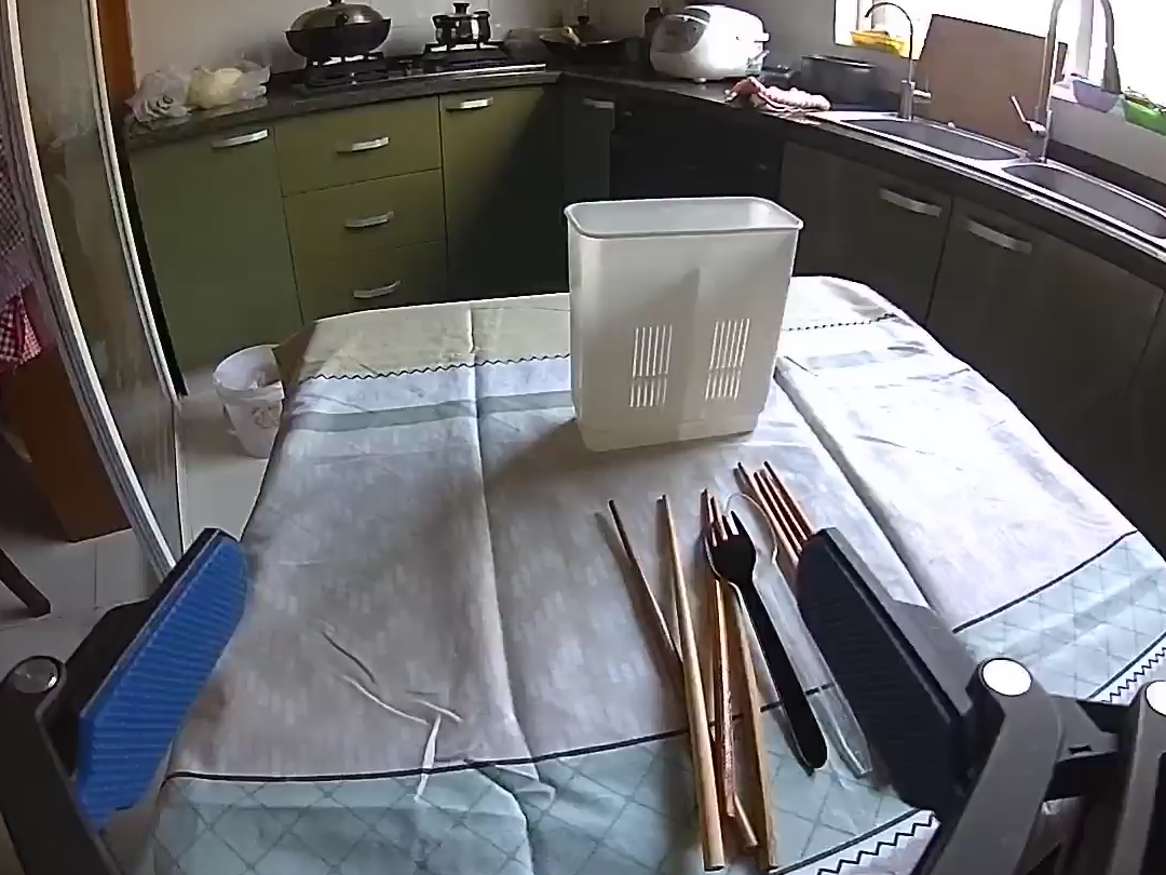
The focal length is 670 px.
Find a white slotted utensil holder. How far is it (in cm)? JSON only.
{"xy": [682, 321], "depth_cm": 40.1}
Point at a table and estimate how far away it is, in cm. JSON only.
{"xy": [417, 618], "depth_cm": 32.9}
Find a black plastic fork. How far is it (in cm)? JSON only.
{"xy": [762, 629], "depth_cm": 30.4}
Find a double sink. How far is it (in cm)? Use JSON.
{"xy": [1074, 186], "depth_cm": 96.2}
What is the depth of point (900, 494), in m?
0.388
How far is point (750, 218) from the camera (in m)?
0.428
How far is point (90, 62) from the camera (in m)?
1.191
